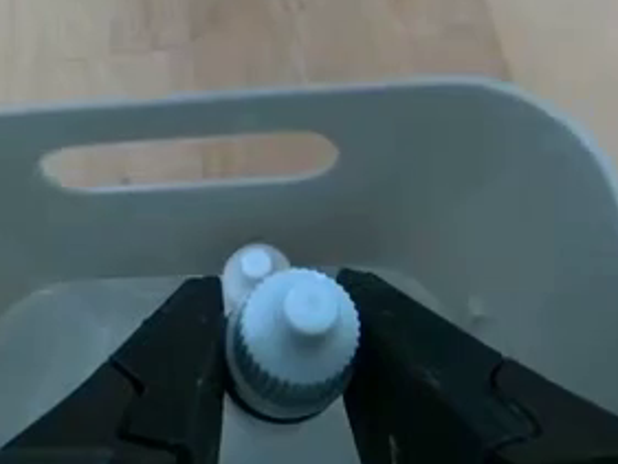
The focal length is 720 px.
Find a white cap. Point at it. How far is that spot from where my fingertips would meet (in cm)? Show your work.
Where the fingertips would meet: at (274, 292), depth ≈ 11.0 cm
White cap: at (293, 328), depth ≈ 8.1 cm
Ahead = object depth − fingertip depth = 8.1 − 11.0 = -2.9 cm
Right of the fingertips ≈ 0.0 cm
Down from the fingertips ≈ -0.1 cm
Total distance = √(ahead² + right² + down²) = √((-2.9)² + 0.0² + (-0.1)²) = 2.9 cm
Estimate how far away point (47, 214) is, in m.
0.153
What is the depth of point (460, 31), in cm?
20.7
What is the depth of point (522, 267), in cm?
13.6
